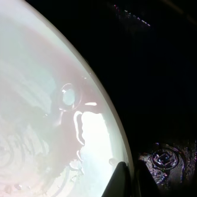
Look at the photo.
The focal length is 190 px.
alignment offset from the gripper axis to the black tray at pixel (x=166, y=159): 22 mm to the right, then 3 mm up
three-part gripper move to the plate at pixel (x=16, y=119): 60 mm to the left, then 21 mm up, then 20 mm forward
